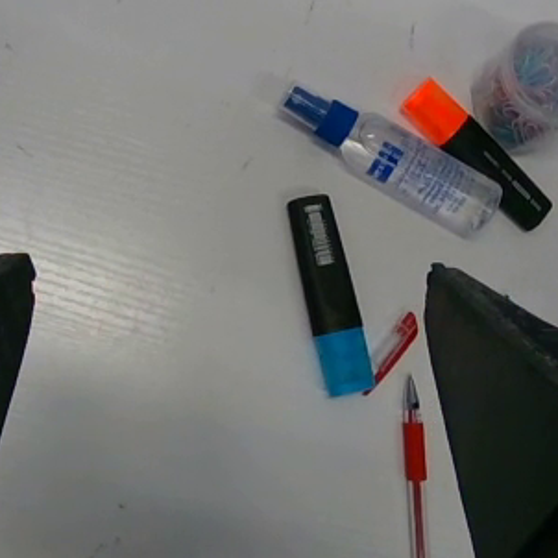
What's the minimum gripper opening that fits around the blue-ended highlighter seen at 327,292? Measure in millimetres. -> The blue-ended highlighter seen at 327,292: about 25 mm.
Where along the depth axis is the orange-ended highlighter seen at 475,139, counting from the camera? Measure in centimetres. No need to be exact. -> The depth is 41 cm.
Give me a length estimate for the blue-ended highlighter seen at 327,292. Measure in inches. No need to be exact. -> Estimated 4 in.
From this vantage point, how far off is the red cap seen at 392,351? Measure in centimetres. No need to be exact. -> 39 cm or so.
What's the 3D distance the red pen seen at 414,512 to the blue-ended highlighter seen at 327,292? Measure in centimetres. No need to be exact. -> Around 12 cm.
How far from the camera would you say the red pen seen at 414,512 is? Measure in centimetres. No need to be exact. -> Approximately 37 cm.
